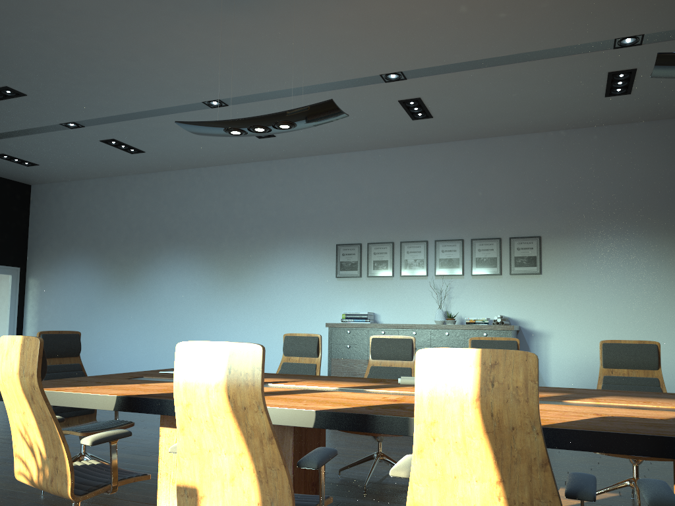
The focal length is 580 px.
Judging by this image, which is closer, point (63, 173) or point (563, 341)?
point (563, 341)

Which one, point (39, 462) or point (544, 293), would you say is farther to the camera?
point (544, 293)

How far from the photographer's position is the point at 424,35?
199 inches

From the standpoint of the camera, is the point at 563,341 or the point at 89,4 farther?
the point at 563,341

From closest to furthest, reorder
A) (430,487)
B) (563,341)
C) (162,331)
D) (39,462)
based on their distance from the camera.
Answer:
1. (430,487)
2. (39,462)
3. (563,341)
4. (162,331)

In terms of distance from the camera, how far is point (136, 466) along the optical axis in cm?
486

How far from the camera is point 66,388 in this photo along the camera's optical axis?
3.47 meters

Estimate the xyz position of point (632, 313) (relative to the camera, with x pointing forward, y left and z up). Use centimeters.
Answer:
(694, -350, -40)

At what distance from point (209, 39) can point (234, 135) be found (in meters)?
1.59

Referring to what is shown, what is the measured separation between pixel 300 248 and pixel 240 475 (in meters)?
6.46

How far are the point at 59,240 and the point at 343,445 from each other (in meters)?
7.21

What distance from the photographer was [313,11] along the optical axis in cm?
470

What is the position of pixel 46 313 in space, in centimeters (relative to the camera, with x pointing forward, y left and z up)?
(1041, 519, -59)

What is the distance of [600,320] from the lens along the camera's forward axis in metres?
7.06

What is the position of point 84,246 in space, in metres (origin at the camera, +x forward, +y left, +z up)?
(10.21, 4.43, 0.58)

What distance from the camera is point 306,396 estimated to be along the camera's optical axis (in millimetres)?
3255

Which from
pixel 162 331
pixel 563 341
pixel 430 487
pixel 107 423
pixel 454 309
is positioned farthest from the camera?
pixel 162 331

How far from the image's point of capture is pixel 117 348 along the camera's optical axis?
9.76 meters

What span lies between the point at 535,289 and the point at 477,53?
10.5ft

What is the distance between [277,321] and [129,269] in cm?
293

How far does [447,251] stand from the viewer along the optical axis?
25.6ft

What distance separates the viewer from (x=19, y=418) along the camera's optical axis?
2811 millimetres

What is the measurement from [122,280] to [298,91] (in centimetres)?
518
